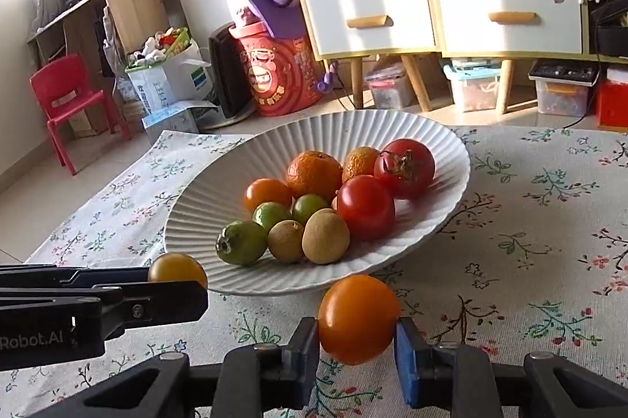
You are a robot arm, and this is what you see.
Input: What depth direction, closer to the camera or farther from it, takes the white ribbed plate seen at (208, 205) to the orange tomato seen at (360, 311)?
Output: closer
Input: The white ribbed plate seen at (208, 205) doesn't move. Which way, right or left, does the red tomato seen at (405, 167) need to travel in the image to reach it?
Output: left
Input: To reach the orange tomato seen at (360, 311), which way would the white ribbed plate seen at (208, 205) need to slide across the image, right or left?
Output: right
